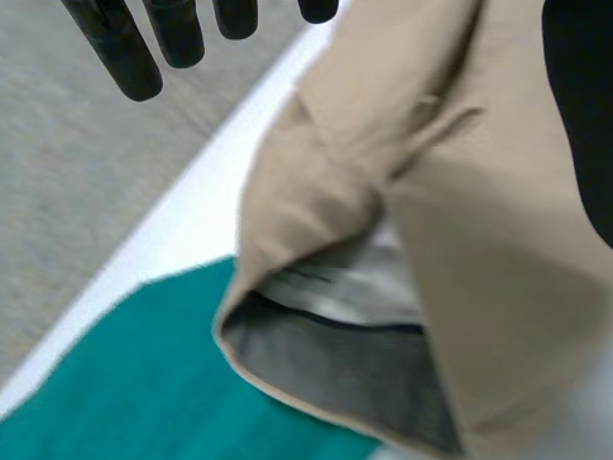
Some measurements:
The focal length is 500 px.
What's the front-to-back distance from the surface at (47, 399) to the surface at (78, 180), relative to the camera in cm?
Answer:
Approximately 23 centimetres.
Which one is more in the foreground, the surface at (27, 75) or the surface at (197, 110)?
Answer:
Going with the surface at (27, 75).
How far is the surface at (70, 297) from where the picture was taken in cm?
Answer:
That's 64 centimetres.
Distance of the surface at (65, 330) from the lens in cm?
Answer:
Around 62 centimetres.
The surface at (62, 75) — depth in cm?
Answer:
The surface at (62, 75) sits about 59 centimetres away.
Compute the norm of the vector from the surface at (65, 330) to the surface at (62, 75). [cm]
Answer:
I'd say 31 centimetres.
